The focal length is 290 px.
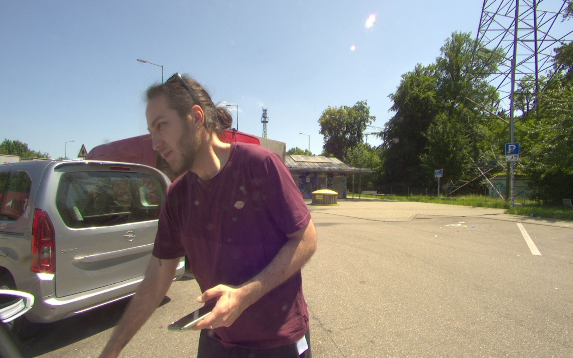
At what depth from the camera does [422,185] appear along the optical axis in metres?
48.4

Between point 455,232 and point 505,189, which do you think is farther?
point 505,189

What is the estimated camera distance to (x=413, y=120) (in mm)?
52260

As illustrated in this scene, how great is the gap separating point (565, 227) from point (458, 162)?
22.3 metres

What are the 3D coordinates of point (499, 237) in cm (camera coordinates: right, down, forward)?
(626, 151, 861)

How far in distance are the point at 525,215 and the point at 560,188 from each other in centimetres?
1539

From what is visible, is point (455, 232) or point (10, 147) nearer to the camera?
point (455, 232)

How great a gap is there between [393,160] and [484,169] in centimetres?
1497

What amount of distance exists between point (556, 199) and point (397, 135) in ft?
103

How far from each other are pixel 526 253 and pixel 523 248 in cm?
61

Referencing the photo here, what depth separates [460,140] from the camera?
31.8 m

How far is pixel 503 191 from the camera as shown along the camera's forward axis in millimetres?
35880

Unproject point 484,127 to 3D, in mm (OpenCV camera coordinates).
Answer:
(33756, -9269, 49975)

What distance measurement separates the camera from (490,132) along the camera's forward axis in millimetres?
54676

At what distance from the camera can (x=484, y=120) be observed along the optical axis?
52.9 m

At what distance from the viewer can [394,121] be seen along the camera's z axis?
5232 centimetres

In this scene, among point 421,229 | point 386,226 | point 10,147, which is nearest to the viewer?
point 421,229

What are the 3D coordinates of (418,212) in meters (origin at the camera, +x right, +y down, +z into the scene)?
(7.44, 1.55, 16.57)

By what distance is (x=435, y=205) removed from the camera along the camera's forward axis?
22283 millimetres

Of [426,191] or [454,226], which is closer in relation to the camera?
[454,226]

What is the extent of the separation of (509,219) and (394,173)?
44828mm

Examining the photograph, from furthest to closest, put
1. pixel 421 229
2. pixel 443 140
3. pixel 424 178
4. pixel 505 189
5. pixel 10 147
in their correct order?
pixel 10 147 > pixel 424 178 > pixel 505 189 > pixel 443 140 > pixel 421 229

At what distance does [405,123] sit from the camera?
50.0 metres
